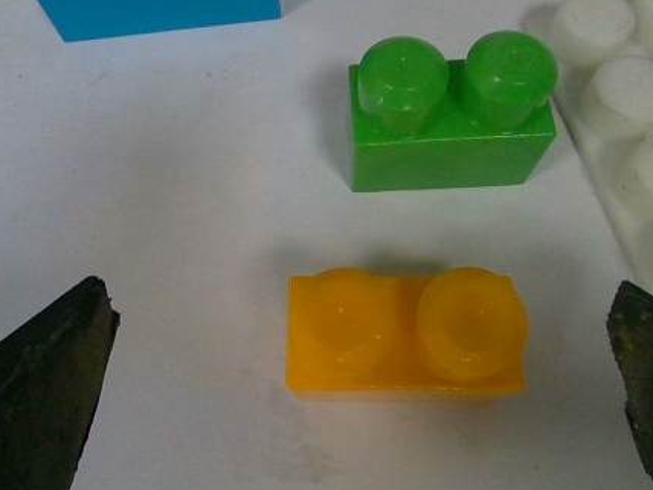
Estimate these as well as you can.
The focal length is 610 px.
How far in front of the tool tip does the yellow block at pixel <408, 333> sit along the approach axis, ignoring sideways offset in centimeters?
=> Around 3.8cm to go.
Is the yellow block at pixel <408, 333> right of the gripper or left of it?
=> Right, judging by the image.
Tool frame: the yellow block at pixel <408, 333>'s up/down offset from the tool axis in centimeters?
=> Around 4.3cm down, I think.
